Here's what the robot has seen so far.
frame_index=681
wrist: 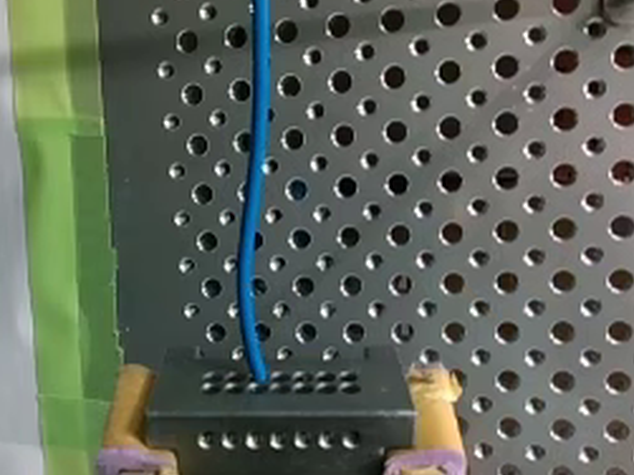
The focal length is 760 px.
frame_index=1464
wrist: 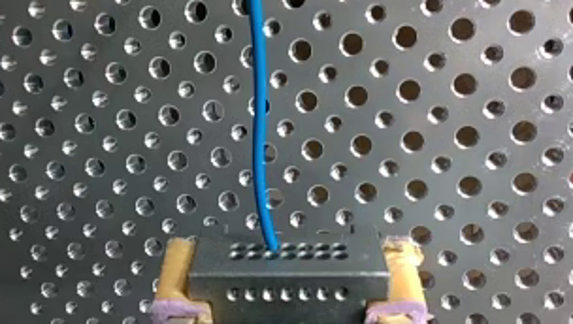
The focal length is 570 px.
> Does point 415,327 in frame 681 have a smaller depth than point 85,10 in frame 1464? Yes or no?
No.
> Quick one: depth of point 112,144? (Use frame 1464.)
0.254 m.
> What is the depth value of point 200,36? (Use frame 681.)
0.302 m.
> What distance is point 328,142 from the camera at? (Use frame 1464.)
0.230 m.
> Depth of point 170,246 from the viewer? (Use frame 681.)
0.320 m.
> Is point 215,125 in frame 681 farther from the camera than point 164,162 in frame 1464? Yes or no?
Yes.
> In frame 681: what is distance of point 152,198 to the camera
0.317 m.
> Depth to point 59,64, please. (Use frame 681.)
0.314 m.
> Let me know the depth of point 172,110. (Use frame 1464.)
0.247 m.
